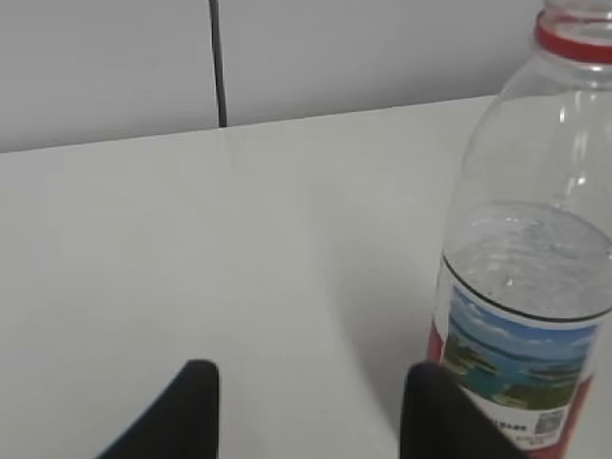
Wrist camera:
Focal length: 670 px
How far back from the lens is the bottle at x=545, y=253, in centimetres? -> 21.1 cm
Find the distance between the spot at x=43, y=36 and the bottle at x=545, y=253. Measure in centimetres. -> 41.6 cm
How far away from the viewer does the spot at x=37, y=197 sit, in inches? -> 18.7 in
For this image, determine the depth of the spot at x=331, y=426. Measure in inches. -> 12.7 in
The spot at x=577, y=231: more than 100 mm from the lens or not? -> yes
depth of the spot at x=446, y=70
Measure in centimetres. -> 60.7 cm
